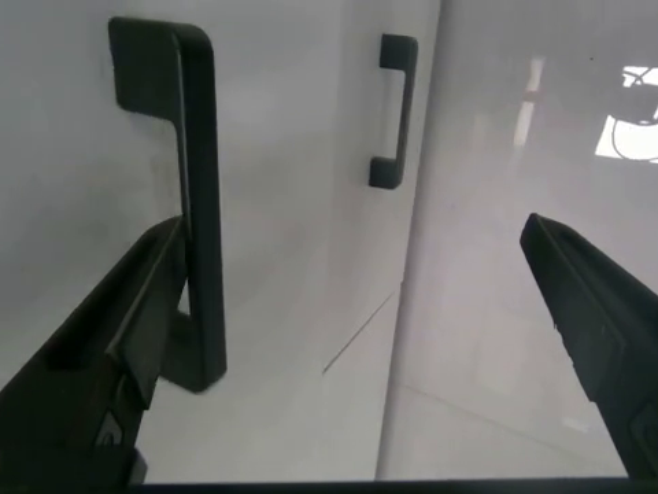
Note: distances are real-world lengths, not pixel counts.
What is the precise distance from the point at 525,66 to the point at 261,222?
1.168 ft

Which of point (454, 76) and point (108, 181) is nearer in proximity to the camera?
point (108, 181)

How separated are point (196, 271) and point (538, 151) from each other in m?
0.432

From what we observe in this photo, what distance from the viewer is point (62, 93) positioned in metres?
0.122

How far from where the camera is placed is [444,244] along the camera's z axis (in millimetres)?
554

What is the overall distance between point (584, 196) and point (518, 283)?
0.119 m

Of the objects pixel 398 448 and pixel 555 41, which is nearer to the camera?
pixel 555 41

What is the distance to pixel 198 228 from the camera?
127 mm

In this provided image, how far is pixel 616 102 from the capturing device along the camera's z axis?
417 mm

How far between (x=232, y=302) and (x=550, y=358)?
45.2cm

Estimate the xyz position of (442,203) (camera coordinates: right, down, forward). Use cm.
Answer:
(13.4, -5.1, 53.9)

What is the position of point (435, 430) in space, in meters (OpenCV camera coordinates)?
(0.156, 0.271, 0.663)

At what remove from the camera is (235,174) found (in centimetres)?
20.0

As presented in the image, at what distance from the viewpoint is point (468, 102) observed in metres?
0.485

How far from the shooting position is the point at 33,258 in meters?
0.127

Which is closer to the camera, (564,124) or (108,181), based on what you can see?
(108,181)

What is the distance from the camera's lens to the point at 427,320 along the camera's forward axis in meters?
0.604

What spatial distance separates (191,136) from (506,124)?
0.427 m

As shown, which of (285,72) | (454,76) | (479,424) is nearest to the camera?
(285,72)

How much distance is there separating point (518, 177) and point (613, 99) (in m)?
0.109

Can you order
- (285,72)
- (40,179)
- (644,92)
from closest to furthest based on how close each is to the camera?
(40,179) → (285,72) → (644,92)

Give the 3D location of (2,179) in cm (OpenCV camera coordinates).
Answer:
(-8.4, -1.7, 11.5)

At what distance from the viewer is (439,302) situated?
0.586m
